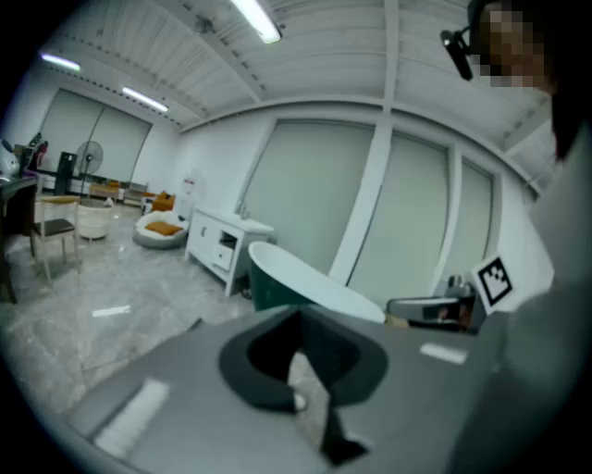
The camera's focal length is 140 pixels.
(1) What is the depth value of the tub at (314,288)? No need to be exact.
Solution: Roughly 1.4 metres from the viewpoint.
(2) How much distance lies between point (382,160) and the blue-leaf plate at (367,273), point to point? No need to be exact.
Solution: No blue-leaf plate in view, so I can't say.
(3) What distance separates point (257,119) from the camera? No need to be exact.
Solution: 1.9 metres or so.
